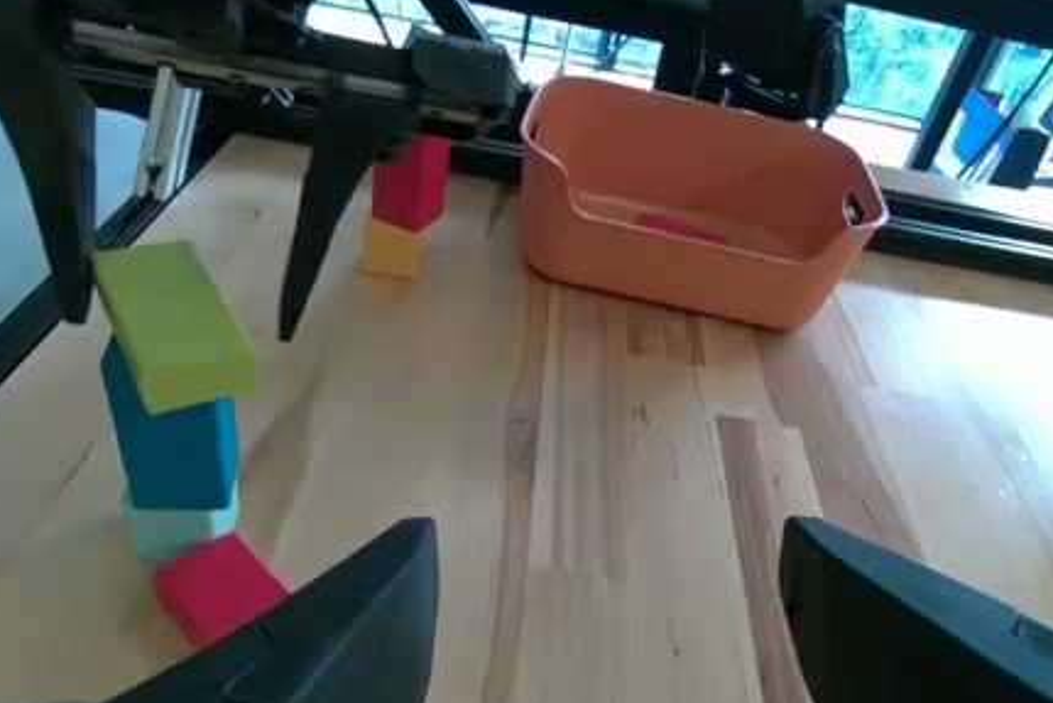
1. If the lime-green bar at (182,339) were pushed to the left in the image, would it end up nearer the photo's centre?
no
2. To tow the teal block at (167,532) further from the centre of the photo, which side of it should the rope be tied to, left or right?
left
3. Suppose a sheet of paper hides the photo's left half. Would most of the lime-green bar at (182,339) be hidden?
yes
